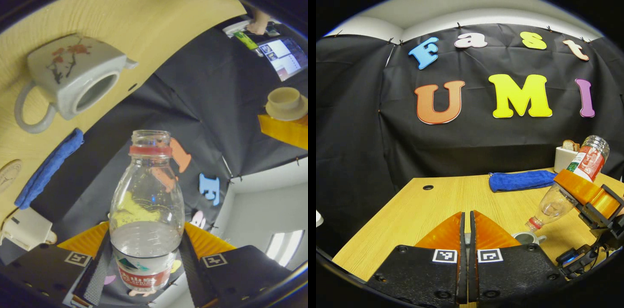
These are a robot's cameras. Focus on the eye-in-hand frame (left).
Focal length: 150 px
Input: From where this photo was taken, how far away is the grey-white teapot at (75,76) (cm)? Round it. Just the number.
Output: 7
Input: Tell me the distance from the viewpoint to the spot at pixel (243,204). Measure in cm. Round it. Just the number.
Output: 213
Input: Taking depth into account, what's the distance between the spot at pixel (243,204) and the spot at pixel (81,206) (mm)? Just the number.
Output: 2666
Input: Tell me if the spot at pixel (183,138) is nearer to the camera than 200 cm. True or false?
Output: true
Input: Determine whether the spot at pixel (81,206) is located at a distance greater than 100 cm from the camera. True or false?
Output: false
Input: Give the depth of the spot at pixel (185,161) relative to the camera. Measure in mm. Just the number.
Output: 1069
